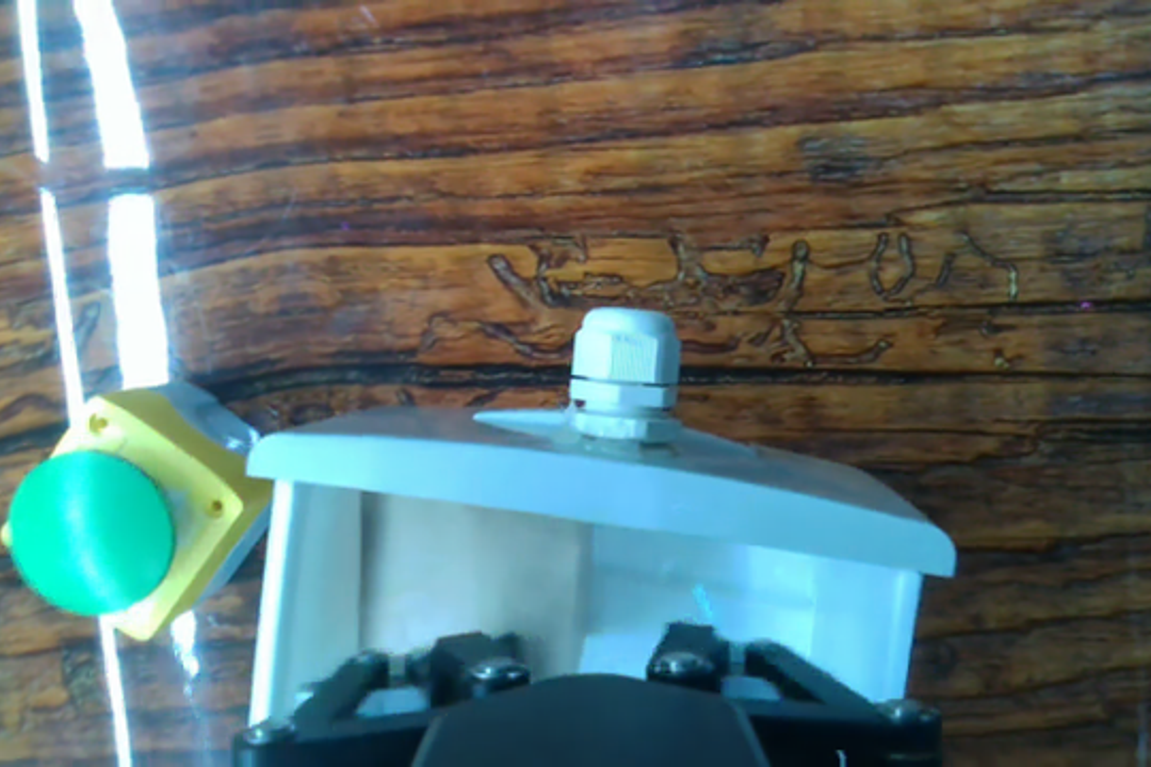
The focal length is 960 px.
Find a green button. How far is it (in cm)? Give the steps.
Pixel: (92, 529)
Opposite edges: (91, 452), (91, 614)
Size in the image = 614 - 452 = 162 px
Actual size ~ 5.8 cm
Distance = focal length * actual size / size in the image = 960 * 5.8 / 162 = 34.4 cm
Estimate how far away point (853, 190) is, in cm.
40.2
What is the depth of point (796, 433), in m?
0.412
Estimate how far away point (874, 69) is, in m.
0.397
